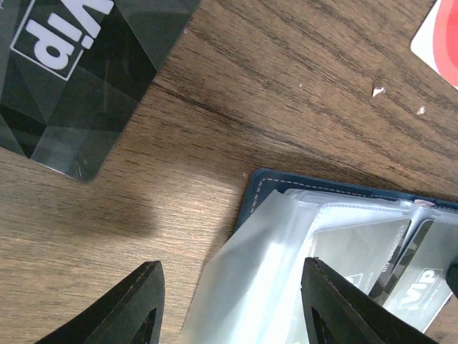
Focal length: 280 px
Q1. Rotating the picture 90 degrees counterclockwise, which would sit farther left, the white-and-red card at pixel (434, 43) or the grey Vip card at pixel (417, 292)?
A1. The white-and-red card

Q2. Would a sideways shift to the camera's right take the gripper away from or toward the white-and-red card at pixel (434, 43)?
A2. Toward

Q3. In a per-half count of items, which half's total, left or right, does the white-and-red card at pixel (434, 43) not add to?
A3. Left

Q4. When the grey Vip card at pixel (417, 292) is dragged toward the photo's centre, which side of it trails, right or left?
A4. Right

